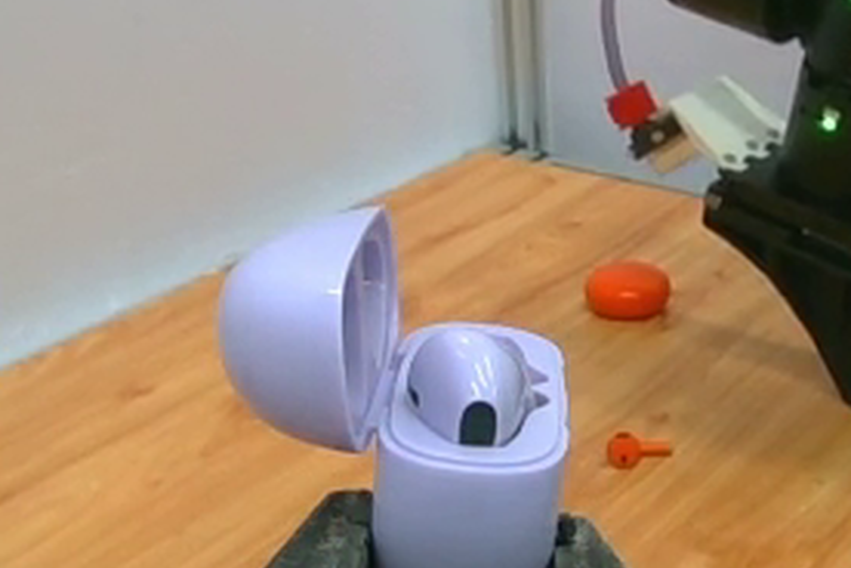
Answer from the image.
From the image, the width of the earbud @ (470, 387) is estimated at 1.3 cm.
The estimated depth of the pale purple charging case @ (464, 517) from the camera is 12.0 cm.
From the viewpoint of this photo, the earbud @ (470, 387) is 12.4 cm away.
